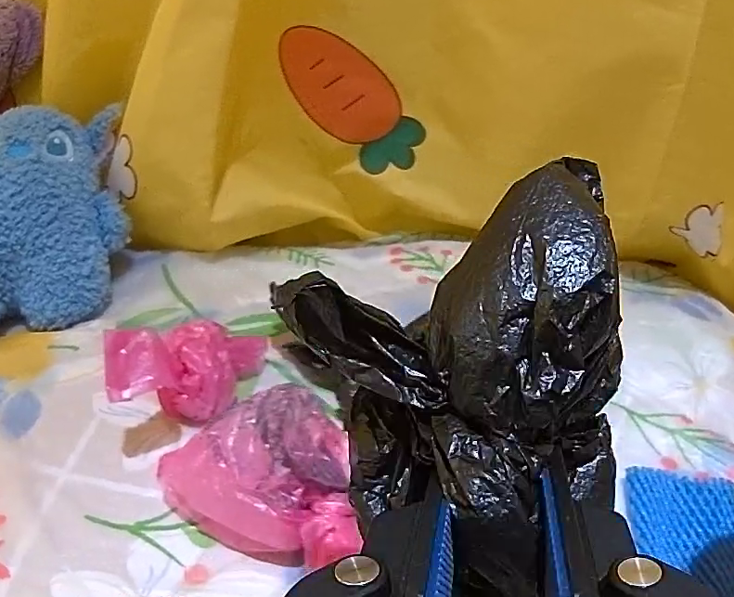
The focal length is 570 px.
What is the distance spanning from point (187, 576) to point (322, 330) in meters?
0.179

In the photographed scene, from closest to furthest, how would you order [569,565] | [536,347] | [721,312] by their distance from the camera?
[569,565]
[536,347]
[721,312]

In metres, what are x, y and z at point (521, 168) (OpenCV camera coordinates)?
(0.131, -0.114, 0.469)

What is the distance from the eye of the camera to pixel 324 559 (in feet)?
0.673

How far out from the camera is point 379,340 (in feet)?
0.371

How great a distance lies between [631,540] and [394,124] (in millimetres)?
475

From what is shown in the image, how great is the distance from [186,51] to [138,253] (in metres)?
0.185

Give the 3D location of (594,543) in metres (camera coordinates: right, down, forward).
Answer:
(0.034, 0.039, 0.077)

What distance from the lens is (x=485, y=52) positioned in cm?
43.4

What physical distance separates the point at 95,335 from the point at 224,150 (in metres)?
0.173

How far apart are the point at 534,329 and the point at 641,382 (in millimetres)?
315

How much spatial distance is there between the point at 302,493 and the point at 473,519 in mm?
148

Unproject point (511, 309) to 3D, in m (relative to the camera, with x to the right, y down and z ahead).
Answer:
(0.026, 0.002, 0.100)

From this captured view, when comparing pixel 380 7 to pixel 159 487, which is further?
pixel 380 7

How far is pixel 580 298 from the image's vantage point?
0.099m

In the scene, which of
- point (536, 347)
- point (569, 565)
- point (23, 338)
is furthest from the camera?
point (23, 338)

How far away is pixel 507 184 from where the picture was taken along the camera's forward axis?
0.483 metres

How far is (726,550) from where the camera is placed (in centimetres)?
23.2

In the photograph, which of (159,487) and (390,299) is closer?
(159,487)

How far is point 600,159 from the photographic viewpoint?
1.419 ft

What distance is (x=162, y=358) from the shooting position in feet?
0.925

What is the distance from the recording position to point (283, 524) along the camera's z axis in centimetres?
22.1
